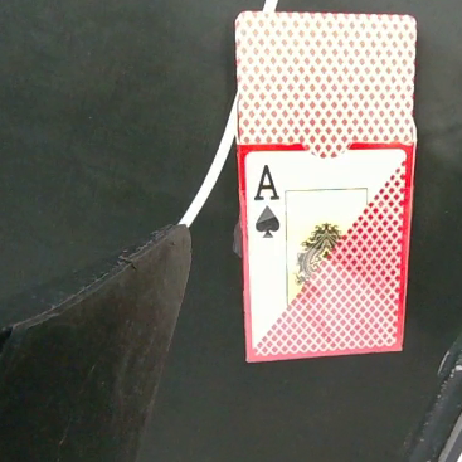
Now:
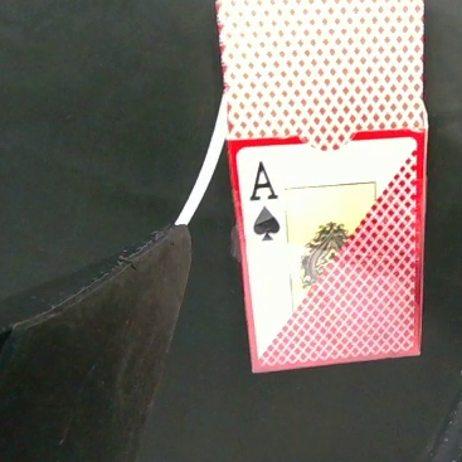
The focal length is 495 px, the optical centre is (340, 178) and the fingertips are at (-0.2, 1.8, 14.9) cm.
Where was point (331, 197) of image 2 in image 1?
[327, 200]
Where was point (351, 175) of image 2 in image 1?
[347, 181]
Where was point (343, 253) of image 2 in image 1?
[335, 252]
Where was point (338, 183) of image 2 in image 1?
[334, 187]
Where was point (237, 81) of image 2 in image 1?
[248, 91]
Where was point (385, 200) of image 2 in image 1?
[376, 205]
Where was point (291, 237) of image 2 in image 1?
[289, 235]
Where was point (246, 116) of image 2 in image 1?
[254, 123]
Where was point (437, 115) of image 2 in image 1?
[424, 131]
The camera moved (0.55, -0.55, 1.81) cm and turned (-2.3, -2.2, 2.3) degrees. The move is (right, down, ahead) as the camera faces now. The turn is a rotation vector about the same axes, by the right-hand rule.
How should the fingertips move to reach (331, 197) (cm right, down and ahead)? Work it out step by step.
Match in image 1: (327, 200)
Lens distortion: small
With the camera's turn undone = (327, 200) rotated by (2.3, 2.2, -2.3) degrees = (347, 180)
Parallax in y = 180 − 197 = -17 px
Pixels from centre = 180 − 178 = 2 px
Depth = (focal length × move down − pixels from centre × move ahead) / parallax = (495 × (-0.55) − 2 × 1.81) / (-17) = (-272.25 − 3.62) / (-17) = -275.87 / (-17) = 16.2 cm
Right of the camera = (x − centre x) × depth / focal length = (331 − 340) × 16.2 / 495 = -0.3 cm
Down from the camera = (y − centre y) × depth / focal length = (197 − 178) × 16.2 / 495 = 0.6 cm
Offset = (right, down, depth) − fingertips = (-0.3, 0.6, 16.2) − (-0.2, 1.8, 14.9) = (-0.1, -1.2, 1.3) cm
Between the fingers? no
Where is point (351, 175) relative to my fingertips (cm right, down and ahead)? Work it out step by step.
Match in image 1: (347, 181)
Lens distortion: small, but the point shifts too little to triangulate reliably
Depth by eye ≈ 16.6 cm
Right of the camera = (x − centre x) × depth / focal length = (351 − 340) × 16.6 / 495 = 0.4 cm
Down from the camera = (y − centre y) × depth / focal length = (175 − 178) × 16.6 / 495 = -0.1 cm
Offset = (right, down, depth) − fingertips = (0.4, -0.1, 16.6) − (-0.2, 1.8, 14.9) = (0.6, -1.9, 1.7) cm
Between the fingers? no
